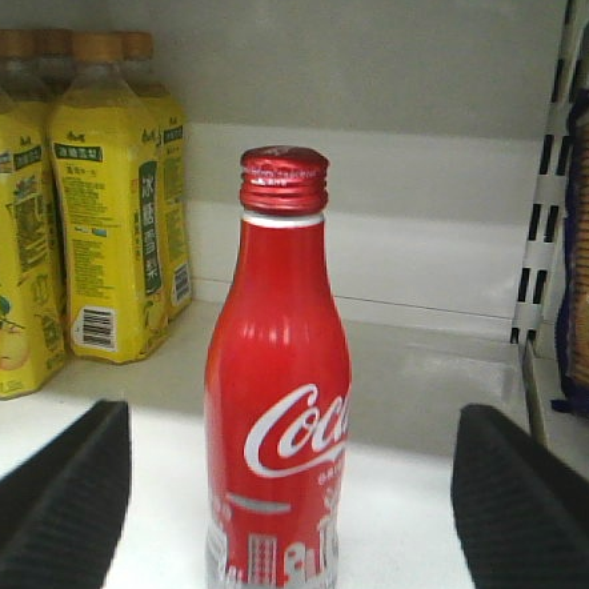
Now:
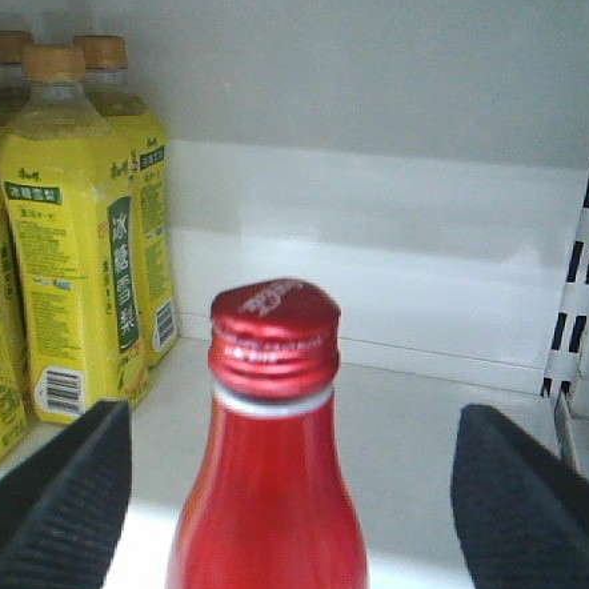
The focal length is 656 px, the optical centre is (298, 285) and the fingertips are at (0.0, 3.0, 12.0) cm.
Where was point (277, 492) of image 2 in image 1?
[286, 283]
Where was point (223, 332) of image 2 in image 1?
[250, 168]
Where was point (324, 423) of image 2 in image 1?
[318, 238]
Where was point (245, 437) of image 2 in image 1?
[265, 243]
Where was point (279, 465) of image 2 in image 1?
[287, 264]
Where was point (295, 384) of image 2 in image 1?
[298, 201]
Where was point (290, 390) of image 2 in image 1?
[295, 205]
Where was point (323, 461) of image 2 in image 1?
[317, 268]
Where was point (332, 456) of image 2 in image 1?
[323, 267]
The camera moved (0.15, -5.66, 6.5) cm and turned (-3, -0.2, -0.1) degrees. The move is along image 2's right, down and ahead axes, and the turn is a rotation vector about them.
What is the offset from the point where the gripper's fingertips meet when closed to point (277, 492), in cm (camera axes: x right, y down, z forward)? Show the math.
Same point in image 1: (286, 283)
Lens distortion: small
Without the rotation = (286, 283) rotated by (3, 0.2, 0.1) degrees = (288, 249)
Shift in y = 249 − 492 = -243 px
Pixels from centre = 249 − 285 = -36 px
Depth = (focal length × move down − pixels from centre × move ahead) / shift = (656 × (-5.66) − (-36) × 6.5) / (-243) = (-3712.96 − (-234)) / (-243) = -3478.96 / (-243) = 14.3 cm
Right of the camera = (x − centre x) × depth / focal length = (277 − 298) × 14.3 / 656 = -0.5 cm
Down from the camera = (y − centre y) × depth / focal length = (492 − 285) × 14.3 / 656 = 4.5 cm
From the fingertips = (right, down, depth) − fingertips = (-0.5, 4.5, 14.3) − (0.0, 3.0, 12.0) = (-0.5, 1.5, 2.3) cm
Would closing now pinch that exact spot? no
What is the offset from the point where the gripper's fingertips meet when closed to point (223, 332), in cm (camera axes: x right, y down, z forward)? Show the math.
Same point in image 1: (250, 168)
Lens distortion: small
Without the rotation = (250, 168) rotated by (3, 0.2, 0.1) degrees = (252, 132)
Shift in y = 132 − 332 = -200 px
Pixels from centre = 132 − 285 = -153 px
Depth = (focal length × move down − pixels from centre × move ahead) / shift = (656 × (-5.66) − (-153) × 6.5) / (-200) = (-3712.96 − (-994.5)) / (-200) = -2718.46 / (-200) = 13.6 cm
Right of the camera = (x − centre x) × depth / focal length = (223 − 298) × 13.6 / 656 = -1.6 cm
Down from the camera = (y − centre y) × depth / focal length = (332 − 285) × 13.6 / 656 = 1.0 cm
From the fingertips = (right, down, depth) − fingertips = (-1.6, 1.0, 13.6) − (0.0, 3.0, 12.0) = (-1.6, -2.0, 1.6) cm
Would closing now pinch that exact spot? no
